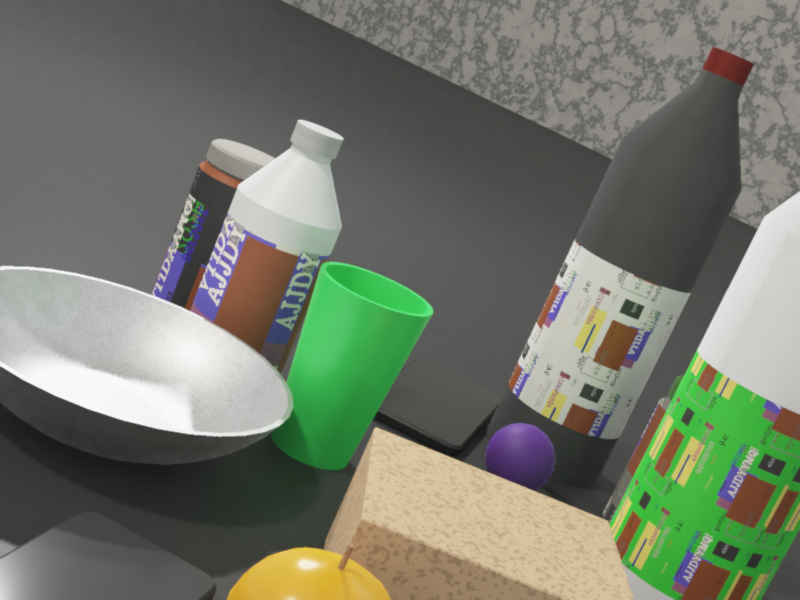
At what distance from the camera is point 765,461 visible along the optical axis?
58.9 cm

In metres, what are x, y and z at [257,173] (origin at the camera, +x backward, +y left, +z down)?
(-0.731, 0.088, -0.078)

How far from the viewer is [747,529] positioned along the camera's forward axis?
0.60 meters

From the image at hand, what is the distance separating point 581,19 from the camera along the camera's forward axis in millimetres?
4396

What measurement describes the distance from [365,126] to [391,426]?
5.035ft

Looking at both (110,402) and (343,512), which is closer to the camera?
(343,512)

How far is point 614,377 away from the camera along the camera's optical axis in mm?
810

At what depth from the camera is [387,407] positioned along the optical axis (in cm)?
80.7

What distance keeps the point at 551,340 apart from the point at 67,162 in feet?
1.74

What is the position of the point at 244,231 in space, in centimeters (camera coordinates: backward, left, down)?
(-71.7, 9.4, -4.1)

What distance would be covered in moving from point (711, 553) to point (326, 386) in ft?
0.74

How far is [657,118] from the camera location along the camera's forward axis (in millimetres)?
798

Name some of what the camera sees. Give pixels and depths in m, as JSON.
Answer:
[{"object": "phone", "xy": [437, 407], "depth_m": 0.850}, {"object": "ball", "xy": [521, 455], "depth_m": 0.750}]

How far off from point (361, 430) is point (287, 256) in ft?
0.38

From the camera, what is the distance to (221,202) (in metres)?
0.80

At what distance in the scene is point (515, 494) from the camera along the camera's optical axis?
581 millimetres

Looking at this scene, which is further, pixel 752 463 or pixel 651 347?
pixel 651 347

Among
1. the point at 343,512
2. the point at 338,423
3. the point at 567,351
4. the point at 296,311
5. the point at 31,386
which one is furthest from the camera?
the point at 567,351
